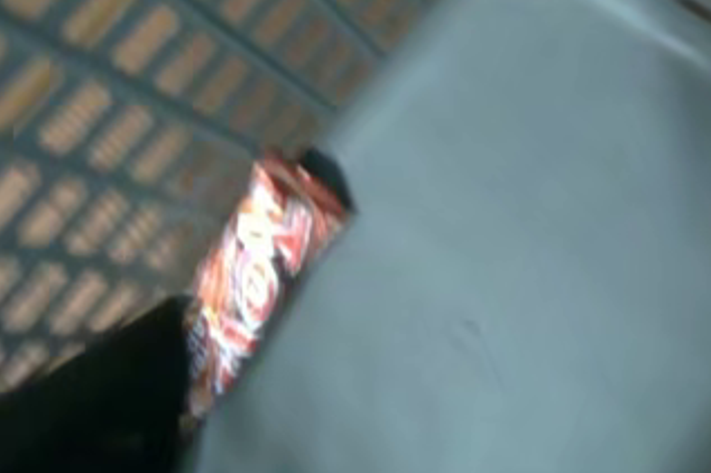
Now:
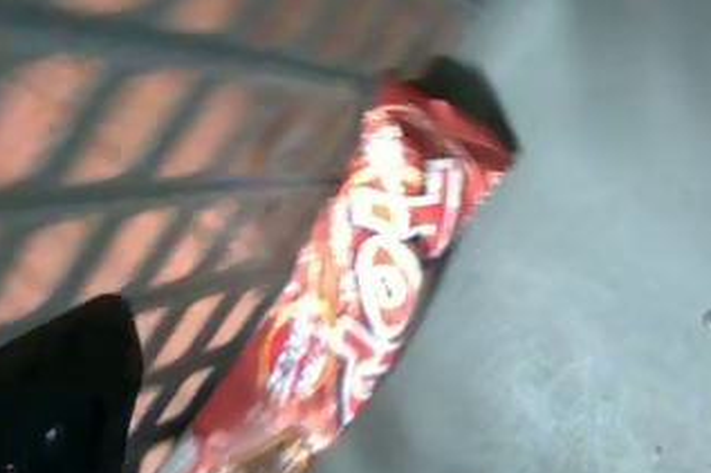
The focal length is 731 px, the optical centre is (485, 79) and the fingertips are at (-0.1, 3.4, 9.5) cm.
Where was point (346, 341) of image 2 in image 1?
[227, 332]
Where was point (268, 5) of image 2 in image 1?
[203, 84]
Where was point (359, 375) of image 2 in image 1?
[234, 357]
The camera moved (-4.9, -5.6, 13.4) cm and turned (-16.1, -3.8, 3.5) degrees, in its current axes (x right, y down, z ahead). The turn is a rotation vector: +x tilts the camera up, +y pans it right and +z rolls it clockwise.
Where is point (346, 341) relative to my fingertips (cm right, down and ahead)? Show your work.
Match in image 1: (227, 332)
Lens distortion: small
Corrected for the turn = (227, 332) rotated by (16.1, 3.8, -3.5) degrees = (302, 127)
Shift in y = 127 - 341 = -214 px
Pixels from centre = 127 - 79 = 48 px
Depth = (focal length * move down - pixels from centre * move ahead) / shift = (731 * (-5.6) - 48 * 13.4) / (-214) = (-4093.6 - 643.2) / (-214) = -4736.8 / (-214) = 22.1 cm
Right of the camera = (x - centre x) * depth / focal length = (346 - 485) * 22.1 / 731 = -4.2 cm
Down from the camera = (y - centre y) * depth / focal length = (341 - 79) * 22.1 / 731 = 7.9 cm
From the fingertips = (right, down, depth) - fingertips = (-4.2, 7.9, 22.1) - (-0.1, 3.4, 9.5) = (-4.1, 4.5, 12.6) cm
Between the fingers? no
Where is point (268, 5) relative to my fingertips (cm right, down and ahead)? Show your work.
Match in image 1: (203, 84)
Lens distortion: small
Corrected for the turn = (203, 84) rotated by (16.1, 3.8, -3.5) degrees = (243, -108)
Shift in y = -108 - 5 = -113 px
Pixels from centre = -108 - 79 = -187 px
Depth = (focal length * move down - pixels from centre * move ahead) / shift = (731 * (-5.6) - (-187) * 13.4) / (-113) = (-4093.6 - (-2505.8)) / (-113) = -1587.8 / (-113) = 14.1 cm
Right of the camera = (x - centre x) * depth / focal length = (268 - 485) * 14.1 / 731 = -4.2 cm
Down from the camera = (y - centre y) * depth / focal length = (5 - 79) * 14.1 / 731 = -1.4 cm
From the fingertips = (right, down, depth) - fingertips = (-4.2, -1.4, 14.1) - (-0.1, 3.4, 9.5) = (-4.1, -4.8, 4.6) cm
Between the fingers? no
